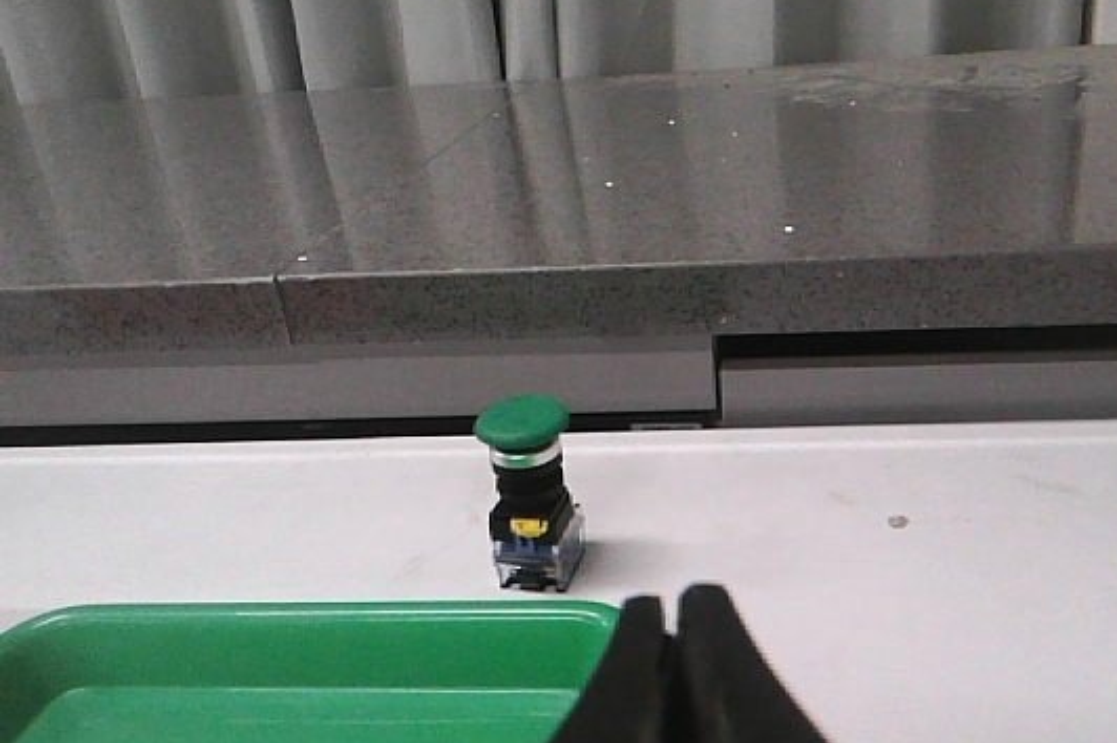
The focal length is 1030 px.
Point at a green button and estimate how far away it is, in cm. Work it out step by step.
Location: (515, 422)
Edge pixels: (475, 423), (567, 423)
Size in pixels = 567 − 475 = 92 px
Actual size ≈ 3.8 cm
Distance = focal length × actual size ÷ size in pixels = 1030 × 3.8 ÷ 92 = 42.5 cm
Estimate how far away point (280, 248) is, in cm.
58.2
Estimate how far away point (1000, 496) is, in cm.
48.2
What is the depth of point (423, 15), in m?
1.019
